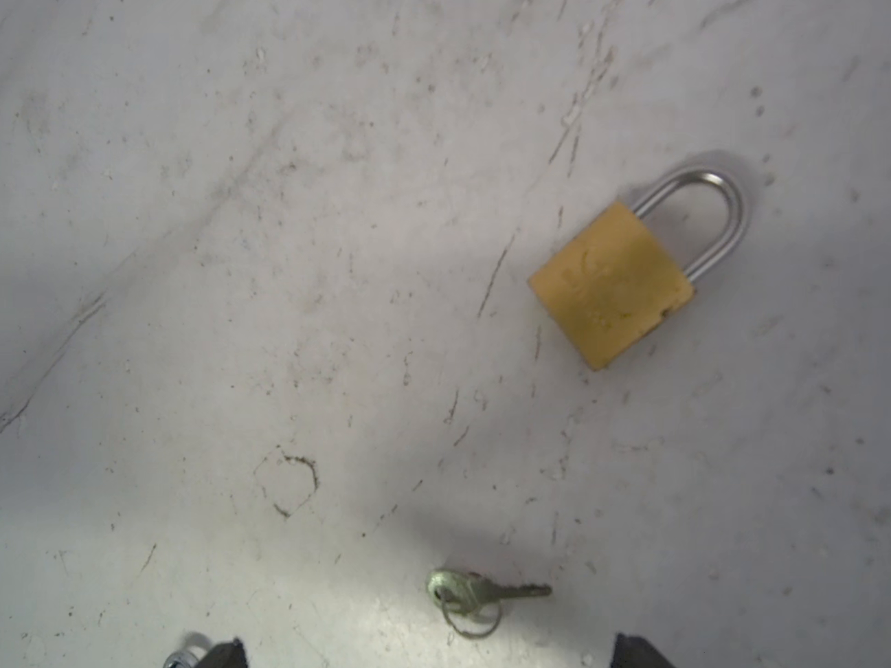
To swap the small key at pixel [462, 594] and the brass padlock, which way should someone at the camera slide the small key at pixel [462, 594], right or left?
(a) left
(b) right
-> b
If this photo were printed on thin paper and viewed through the back against a light, would the brass padlock appear to the left or right of the small key at pixel [462, 594]?
(a) left
(b) right
-> a
